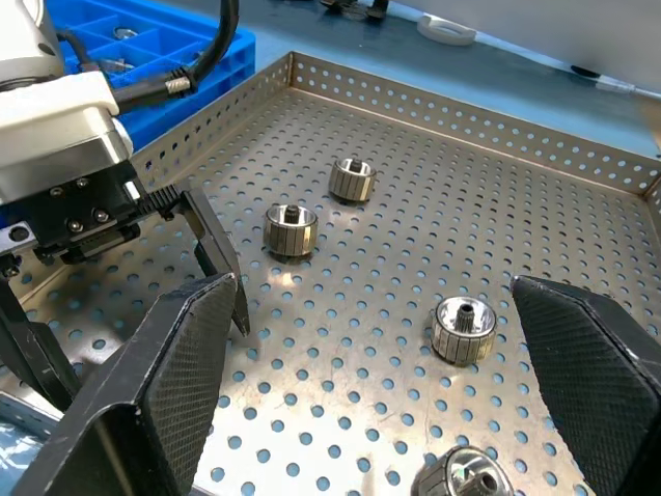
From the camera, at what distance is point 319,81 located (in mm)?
451

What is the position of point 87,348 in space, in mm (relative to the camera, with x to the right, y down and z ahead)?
(-125, 52, 207)

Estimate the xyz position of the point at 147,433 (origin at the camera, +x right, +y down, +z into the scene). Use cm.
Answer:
(-2.7, 2.7, 5.9)

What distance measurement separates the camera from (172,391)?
2.56 inches

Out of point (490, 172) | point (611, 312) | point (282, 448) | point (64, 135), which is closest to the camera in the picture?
point (611, 312)

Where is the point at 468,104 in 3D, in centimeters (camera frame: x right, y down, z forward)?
(14.0, -14.6, 41.6)

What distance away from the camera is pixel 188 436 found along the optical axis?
0.070m

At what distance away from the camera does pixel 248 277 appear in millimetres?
258

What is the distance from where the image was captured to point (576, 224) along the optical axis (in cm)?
35.7

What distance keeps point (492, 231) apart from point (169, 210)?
0.802 feet

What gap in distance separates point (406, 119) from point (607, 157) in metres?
0.203

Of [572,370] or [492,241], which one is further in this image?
[492,241]

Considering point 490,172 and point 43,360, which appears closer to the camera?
point 43,360

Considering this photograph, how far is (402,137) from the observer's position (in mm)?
422

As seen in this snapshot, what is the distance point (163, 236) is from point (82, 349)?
90 mm

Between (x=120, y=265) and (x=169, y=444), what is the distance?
214mm

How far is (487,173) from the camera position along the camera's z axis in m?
0.395

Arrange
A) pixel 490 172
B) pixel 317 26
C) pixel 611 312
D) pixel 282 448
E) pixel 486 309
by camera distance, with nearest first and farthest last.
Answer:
pixel 611 312 < pixel 282 448 < pixel 486 309 < pixel 490 172 < pixel 317 26

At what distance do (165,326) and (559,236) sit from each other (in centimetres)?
34.8

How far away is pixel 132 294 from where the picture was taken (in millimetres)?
235

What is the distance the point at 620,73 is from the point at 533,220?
1.593 ft

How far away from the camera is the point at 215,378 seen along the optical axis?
0.085 meters

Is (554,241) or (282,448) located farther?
(554,241)
